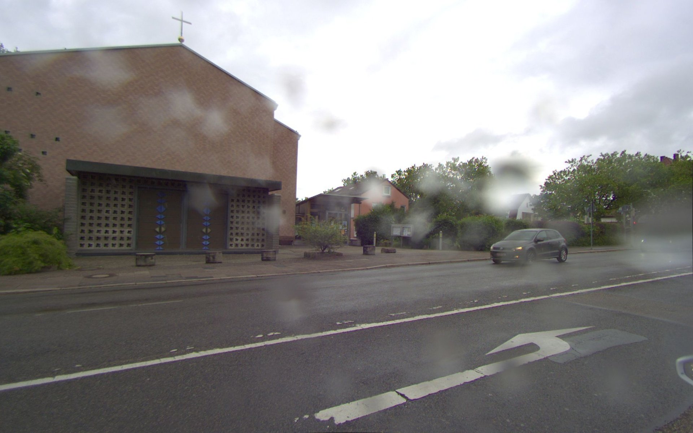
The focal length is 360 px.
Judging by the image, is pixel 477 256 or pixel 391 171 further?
pixel 391 171

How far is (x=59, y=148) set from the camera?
18596mm

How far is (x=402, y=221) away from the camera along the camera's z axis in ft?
87.9

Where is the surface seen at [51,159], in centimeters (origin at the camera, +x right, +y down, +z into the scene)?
(-1542, -298, 1843)

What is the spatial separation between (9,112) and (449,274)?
2200 cm

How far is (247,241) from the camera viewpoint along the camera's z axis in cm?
2037

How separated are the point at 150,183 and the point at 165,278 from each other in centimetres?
975

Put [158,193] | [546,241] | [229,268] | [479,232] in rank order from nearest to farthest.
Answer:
1. [229,268]
2. [546,241]
3. [158,193]
4. [479,232]

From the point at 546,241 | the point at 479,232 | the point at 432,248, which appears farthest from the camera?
the point at 479,232

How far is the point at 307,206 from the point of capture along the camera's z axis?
2928 centimetres

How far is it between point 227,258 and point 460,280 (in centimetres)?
942

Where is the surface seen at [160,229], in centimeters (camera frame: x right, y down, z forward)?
(-959, 50, 1808)

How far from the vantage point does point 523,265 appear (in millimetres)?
12627

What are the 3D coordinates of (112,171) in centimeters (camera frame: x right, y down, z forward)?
(-1061, -207, 1592)

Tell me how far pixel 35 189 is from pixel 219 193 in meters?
8.92

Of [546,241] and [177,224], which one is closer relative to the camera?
[546,241]

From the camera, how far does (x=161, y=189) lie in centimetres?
1809

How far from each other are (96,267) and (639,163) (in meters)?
60.3

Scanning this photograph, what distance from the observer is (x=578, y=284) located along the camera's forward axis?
8.34 metres

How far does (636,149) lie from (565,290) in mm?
55701

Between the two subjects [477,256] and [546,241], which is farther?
[477,256]

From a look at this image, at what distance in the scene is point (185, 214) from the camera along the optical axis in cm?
1871

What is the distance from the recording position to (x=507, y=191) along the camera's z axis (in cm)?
4743
